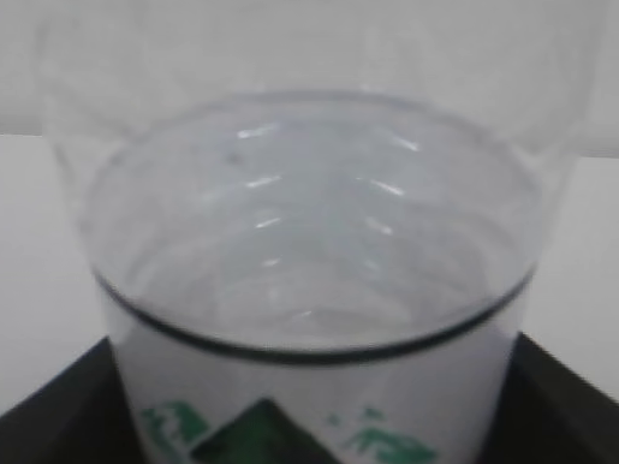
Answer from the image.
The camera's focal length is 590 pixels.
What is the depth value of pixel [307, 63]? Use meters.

0.324m.

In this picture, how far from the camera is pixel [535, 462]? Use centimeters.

8.7cm.

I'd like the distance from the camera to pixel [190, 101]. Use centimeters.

34.2cm.

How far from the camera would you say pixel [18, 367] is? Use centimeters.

21.5cm.

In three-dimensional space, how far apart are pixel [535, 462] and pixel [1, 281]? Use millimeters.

230mm.

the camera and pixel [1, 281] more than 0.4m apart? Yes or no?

No.

